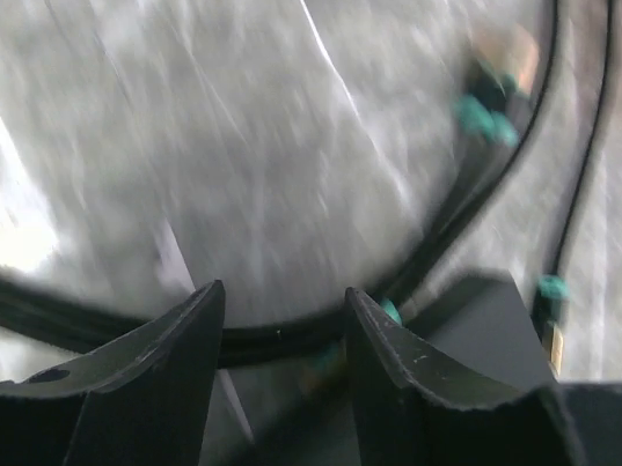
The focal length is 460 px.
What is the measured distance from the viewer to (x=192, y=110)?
0.147 meters

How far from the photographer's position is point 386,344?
0.313ft

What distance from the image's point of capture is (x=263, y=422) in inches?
6.22

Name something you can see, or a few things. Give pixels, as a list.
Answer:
- black cable [46,310]

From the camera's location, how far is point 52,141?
130 millimetres

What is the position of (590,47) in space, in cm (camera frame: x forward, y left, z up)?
(22.2, -13.5, 8.9)

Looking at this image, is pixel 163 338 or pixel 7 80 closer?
pixel 163 338

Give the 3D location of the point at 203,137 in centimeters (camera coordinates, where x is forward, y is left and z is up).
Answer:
(14.8, 3.5, 3.1)

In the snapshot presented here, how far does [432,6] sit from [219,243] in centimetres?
12.8

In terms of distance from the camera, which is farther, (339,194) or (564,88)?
(564,88)

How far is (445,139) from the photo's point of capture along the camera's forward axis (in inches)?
7.39

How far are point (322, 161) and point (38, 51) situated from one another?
94mm

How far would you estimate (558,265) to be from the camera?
0.709 ft

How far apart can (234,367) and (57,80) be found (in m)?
0.105

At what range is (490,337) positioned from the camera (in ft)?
0.556

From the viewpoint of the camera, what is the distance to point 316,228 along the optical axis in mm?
165
